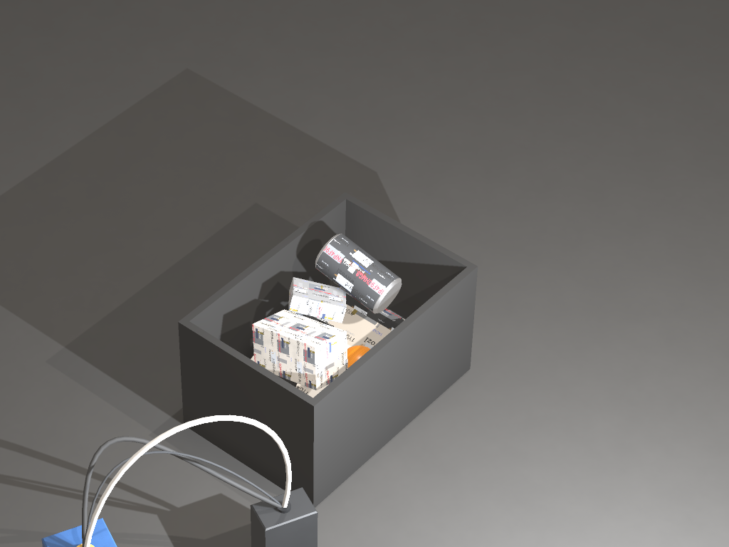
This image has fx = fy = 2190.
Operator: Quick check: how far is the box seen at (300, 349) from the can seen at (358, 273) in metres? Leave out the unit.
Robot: 0.18
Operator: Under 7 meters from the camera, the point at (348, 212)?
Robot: Yep.
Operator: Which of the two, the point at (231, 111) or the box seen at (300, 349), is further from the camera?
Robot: point at (231, 111)
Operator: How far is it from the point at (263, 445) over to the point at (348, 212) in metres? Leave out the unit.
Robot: 0.42
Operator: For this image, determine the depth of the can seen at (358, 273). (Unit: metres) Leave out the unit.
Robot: 3.26
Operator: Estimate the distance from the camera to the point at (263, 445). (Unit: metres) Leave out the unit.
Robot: 3.21
